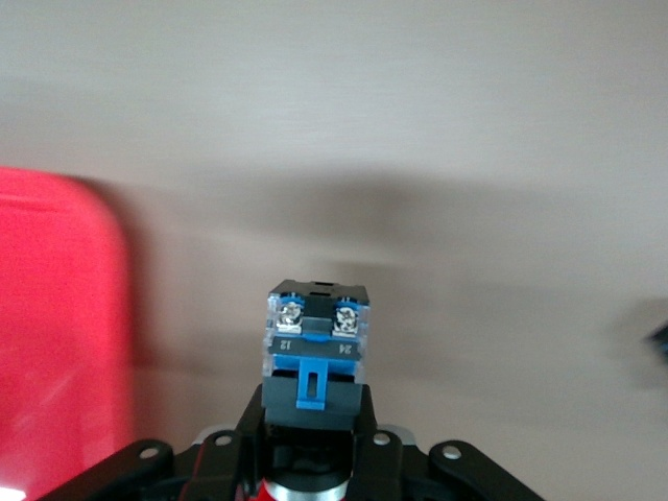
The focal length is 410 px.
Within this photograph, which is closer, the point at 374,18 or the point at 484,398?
the point at 374,18

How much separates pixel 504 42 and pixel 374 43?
0.060 meters

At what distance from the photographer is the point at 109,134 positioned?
0.203m

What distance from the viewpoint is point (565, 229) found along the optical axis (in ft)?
0.667

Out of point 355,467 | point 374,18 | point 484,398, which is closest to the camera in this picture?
point 355,467

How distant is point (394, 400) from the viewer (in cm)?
23.1

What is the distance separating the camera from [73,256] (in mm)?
218

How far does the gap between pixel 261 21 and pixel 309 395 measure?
167 millimetres

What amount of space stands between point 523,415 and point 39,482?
0.302 metres

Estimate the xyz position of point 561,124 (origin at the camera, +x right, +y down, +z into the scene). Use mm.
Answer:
(107, -62, 192)

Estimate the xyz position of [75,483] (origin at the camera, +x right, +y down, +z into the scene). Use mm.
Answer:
(-63, 55, 96)

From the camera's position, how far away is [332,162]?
202 mm

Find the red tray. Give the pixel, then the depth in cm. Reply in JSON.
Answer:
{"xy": [57, 333], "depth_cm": 23.0}

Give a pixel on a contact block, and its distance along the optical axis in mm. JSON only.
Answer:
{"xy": [314, 339], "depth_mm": 124}

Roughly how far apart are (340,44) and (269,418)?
16.4cm

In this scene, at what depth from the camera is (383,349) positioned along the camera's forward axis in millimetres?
224

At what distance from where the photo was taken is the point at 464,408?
229 millimetres

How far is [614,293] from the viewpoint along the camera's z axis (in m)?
0.210

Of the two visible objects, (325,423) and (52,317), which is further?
(52,317)
